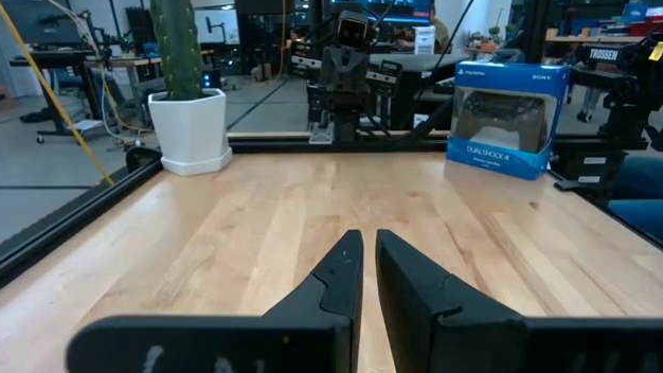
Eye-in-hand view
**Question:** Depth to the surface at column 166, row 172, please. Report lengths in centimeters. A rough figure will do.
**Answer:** about 66 centimeters

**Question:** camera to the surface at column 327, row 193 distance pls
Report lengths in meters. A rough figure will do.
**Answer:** about 0.55 meters

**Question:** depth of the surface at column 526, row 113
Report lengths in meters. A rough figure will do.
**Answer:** about 0.57 meters

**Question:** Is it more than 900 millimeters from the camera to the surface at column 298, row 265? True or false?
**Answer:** false

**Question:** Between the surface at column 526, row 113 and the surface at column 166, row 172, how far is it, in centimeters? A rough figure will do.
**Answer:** about 65 centimeters

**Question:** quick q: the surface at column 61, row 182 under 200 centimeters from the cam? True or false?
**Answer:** false

